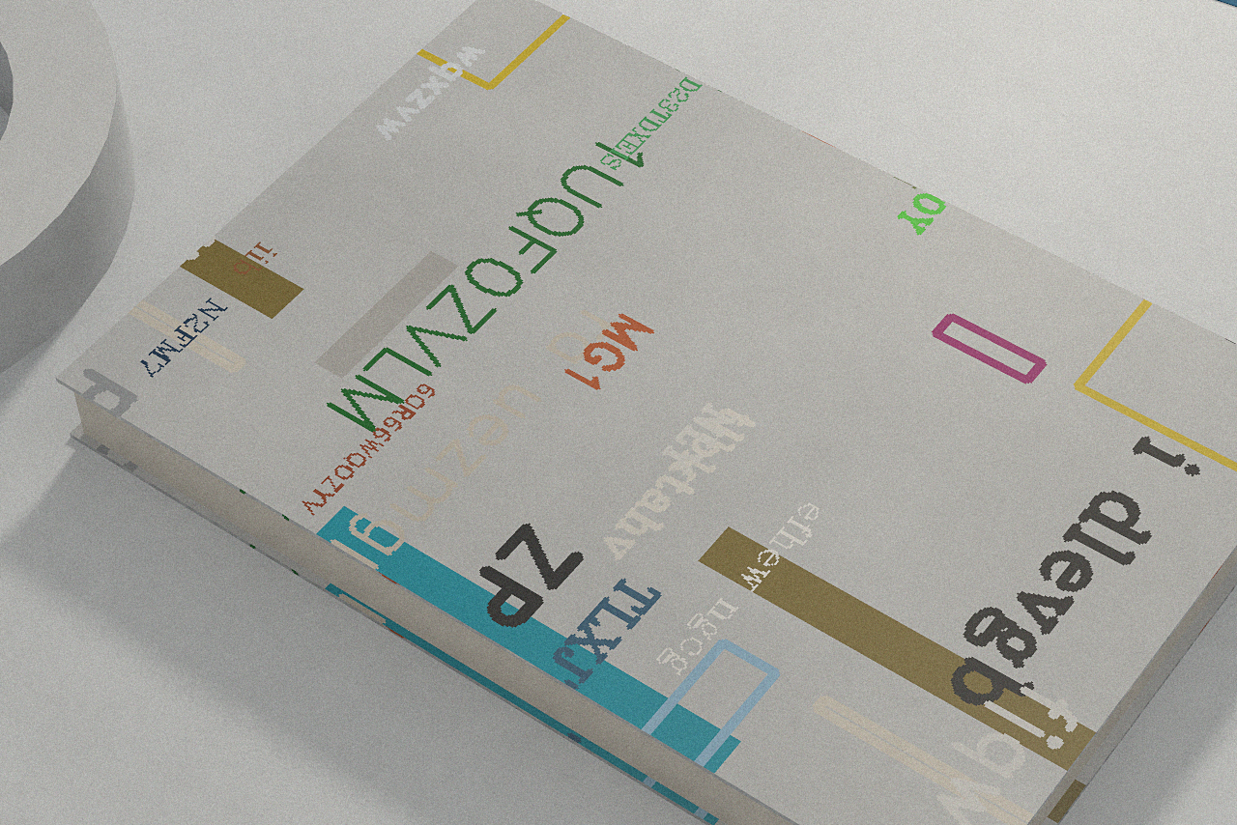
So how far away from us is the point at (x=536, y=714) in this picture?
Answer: roughly 18.8 inches
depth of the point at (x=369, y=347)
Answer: roughly 20.0 inches
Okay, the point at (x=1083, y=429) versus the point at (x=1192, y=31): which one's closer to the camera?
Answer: the point at (x=1083, y=429)
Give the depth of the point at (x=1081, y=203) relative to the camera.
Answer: roughly 21.6 inches
